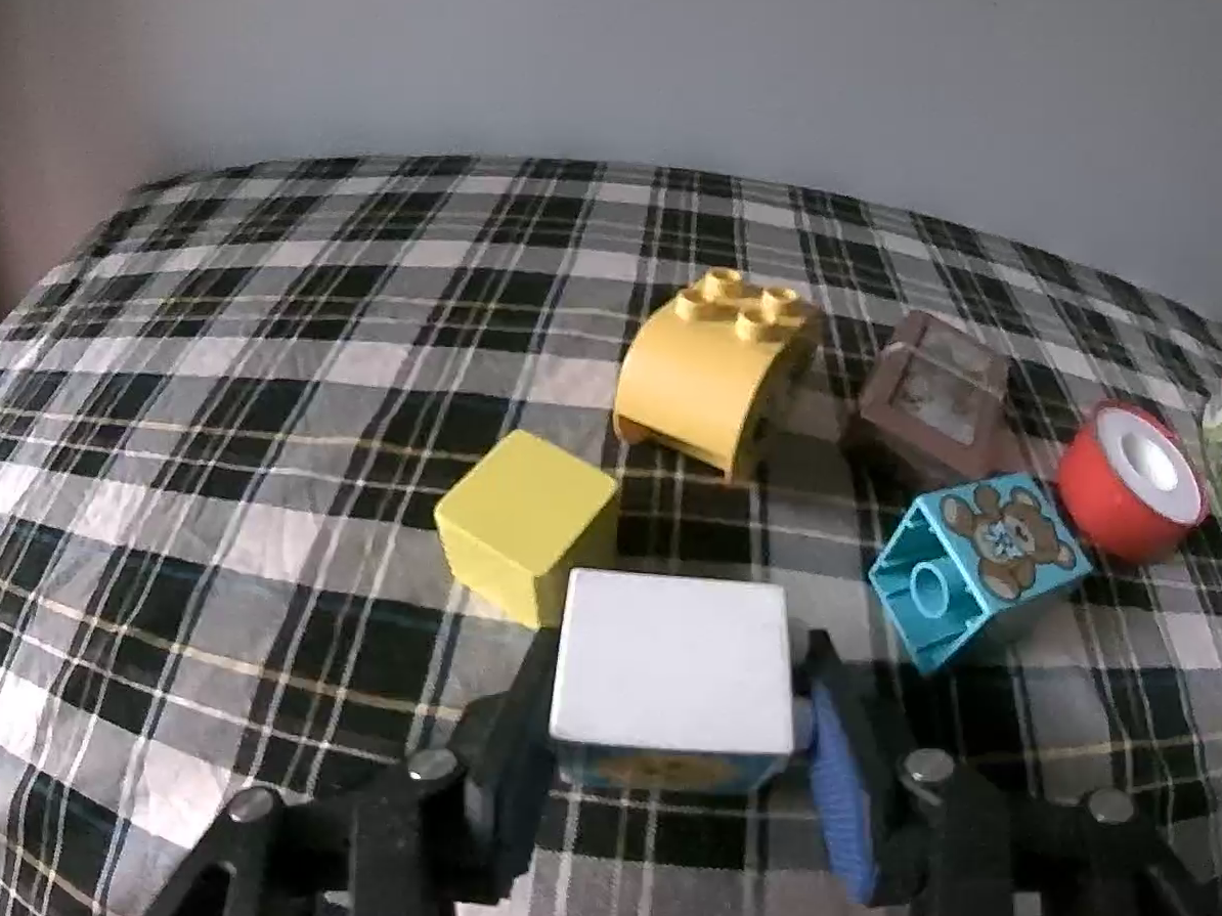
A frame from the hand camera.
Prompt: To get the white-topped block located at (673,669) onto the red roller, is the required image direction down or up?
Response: up

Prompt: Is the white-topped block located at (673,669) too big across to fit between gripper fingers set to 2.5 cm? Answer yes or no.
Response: yes

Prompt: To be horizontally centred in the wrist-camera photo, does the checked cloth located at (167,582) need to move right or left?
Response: right

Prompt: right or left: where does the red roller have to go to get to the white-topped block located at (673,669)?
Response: left

